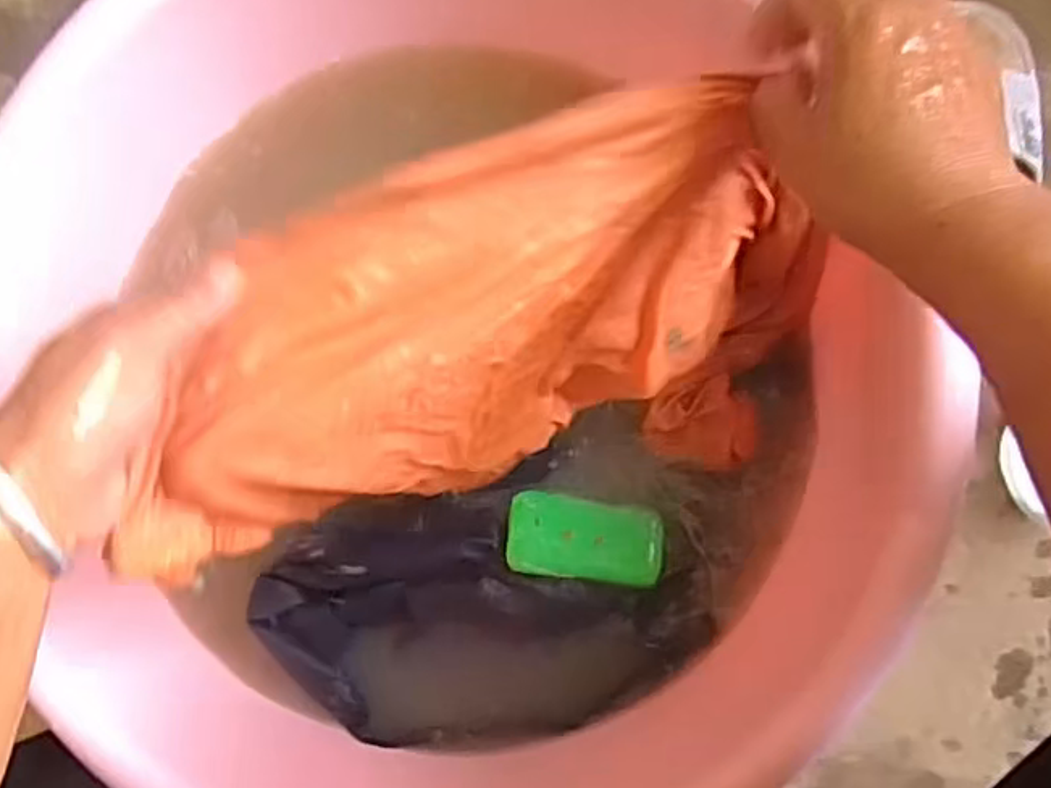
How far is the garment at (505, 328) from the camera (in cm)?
46.7
